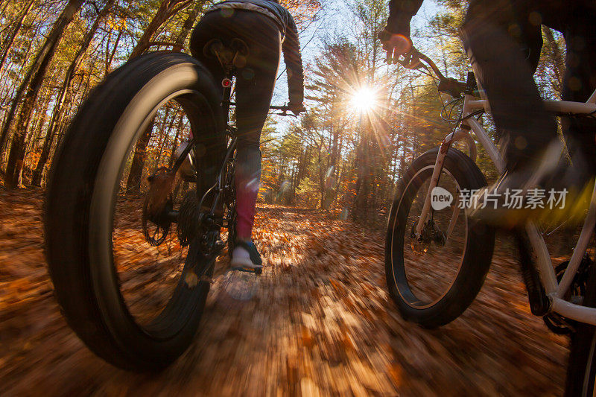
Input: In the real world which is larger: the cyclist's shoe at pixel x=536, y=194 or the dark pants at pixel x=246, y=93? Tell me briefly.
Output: Going with the dark pants.
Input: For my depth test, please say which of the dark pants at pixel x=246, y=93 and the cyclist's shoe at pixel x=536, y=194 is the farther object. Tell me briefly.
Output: The dark pants, by depth.
